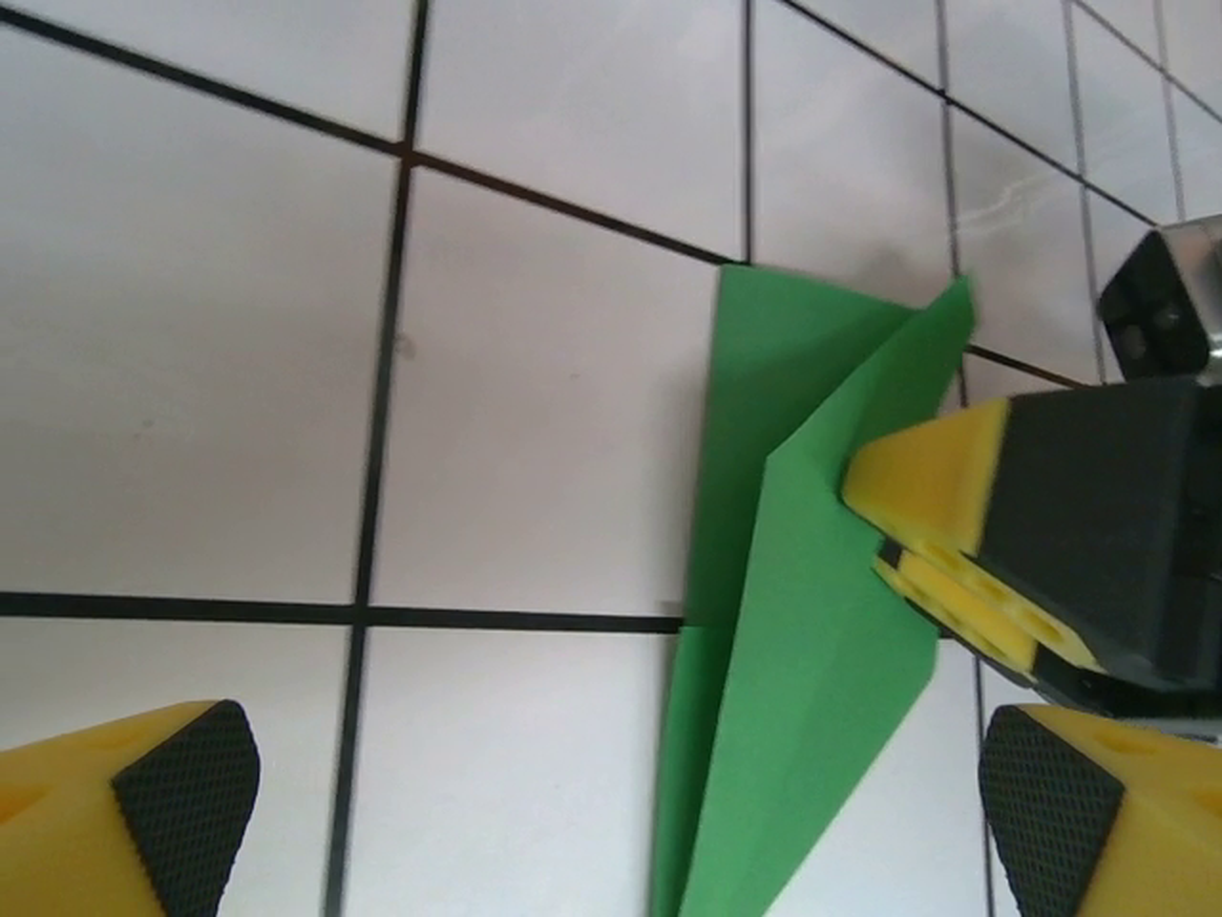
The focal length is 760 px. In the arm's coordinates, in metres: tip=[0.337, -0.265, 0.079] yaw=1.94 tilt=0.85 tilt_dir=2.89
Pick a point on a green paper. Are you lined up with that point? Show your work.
Green paper: pixel (804, 663)
Spot straight below the gripper: (424, 691)
Error right in the image ≈ 0.089 m
Error up in the image ≈ 0.003 m
Image right, in the arm's axes = (cos(yaw), sin(yaw)) = (cos(1.94), sin(1.94)) = (-0.361, 0.933)
Image up, in the arm's axes = (-sin(yaw), cos(yaw)) = (-0.933, -0.361)
Move = error right × image right + error up × image up = 0.089 × (-0.361, 0.933) + 0.003 × (-0.933, -0.361) = (-0.035, 0.082) m
Target = tip + move = (0.337, -0.265) + (-0.035, 0.082) = (0.302, -0.183) m
Distance to move = √((-0.035)² + 0.082²) = 0.089 m
Lined up (within 0.02 m)? 0.089 ≥ 0.02, so no
